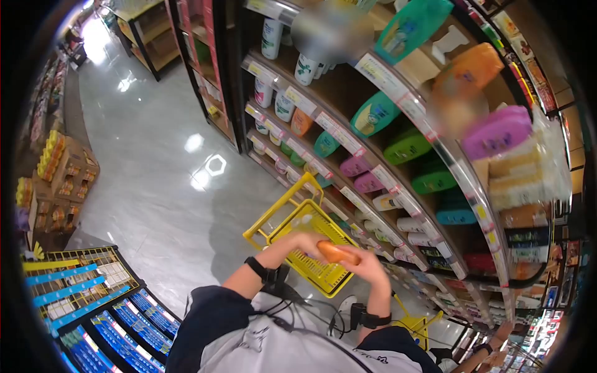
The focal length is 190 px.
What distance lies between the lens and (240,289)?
34.7 cm

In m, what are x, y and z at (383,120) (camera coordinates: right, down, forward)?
(0.170, -0.165, 0.377)

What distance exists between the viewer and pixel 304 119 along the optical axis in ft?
1.92

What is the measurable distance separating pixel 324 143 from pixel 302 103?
0.18 m

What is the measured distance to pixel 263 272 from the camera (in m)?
0.37

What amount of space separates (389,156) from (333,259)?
299 millimetres

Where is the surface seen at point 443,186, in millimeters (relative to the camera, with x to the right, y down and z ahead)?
(347, -21, 395)

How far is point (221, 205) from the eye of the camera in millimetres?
1238

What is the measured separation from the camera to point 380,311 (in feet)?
1.16

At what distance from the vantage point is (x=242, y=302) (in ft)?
1.04

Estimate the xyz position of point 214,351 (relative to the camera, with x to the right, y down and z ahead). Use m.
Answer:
(-0.102, 0.172, 0.139)

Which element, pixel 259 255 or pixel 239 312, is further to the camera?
pixel 259 255

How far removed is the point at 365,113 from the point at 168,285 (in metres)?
1.58

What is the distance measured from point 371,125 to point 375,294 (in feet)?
1.28

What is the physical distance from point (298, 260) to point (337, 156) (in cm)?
53.5

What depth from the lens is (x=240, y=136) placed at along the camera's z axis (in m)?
1.15

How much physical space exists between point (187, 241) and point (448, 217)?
142.4 cm

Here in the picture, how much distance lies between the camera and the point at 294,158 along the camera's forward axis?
923 millimetres

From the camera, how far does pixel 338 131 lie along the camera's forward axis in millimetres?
472
